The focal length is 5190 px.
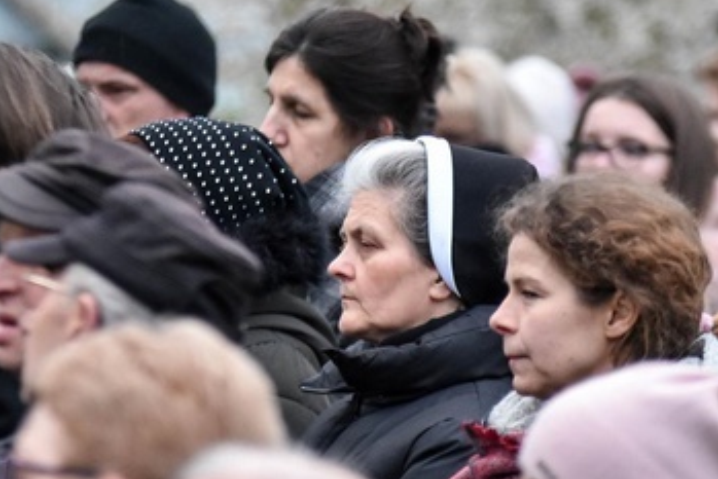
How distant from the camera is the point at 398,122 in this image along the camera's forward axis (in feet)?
44.1

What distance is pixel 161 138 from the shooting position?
464 inches

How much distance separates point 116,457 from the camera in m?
6.88

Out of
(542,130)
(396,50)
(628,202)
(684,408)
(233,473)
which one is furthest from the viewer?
(542,130)

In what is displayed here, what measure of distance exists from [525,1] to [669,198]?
19916 millimetres

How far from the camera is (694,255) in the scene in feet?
33.5

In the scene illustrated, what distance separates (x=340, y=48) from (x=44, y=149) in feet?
12.6

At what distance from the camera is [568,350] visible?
10145 mm

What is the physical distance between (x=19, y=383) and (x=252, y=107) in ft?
54.6

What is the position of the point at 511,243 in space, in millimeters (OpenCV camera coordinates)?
(308, 8, 10508)

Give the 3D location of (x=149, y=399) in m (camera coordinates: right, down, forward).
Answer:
(-0.28, 0.21, 6.84)

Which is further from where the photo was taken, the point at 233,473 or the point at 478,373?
the point at 478,373

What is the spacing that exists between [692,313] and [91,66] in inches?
172

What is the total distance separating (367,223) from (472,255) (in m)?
0.24

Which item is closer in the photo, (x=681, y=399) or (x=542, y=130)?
(x=681, y=399)

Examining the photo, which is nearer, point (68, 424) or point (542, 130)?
point (68, 424)

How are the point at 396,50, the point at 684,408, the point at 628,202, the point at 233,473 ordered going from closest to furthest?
the point at 233,473 < the point at 684,408 < the point at 628,202 < the point at 396,50

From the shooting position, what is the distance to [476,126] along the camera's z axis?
16.5 metres

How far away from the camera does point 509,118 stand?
16787 mm

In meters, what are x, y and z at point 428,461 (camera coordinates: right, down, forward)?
(0.14, 0.45, 10.54)

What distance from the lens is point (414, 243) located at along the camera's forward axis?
1123 cm

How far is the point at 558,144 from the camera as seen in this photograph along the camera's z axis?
1872cm

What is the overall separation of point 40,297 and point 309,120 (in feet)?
15.0
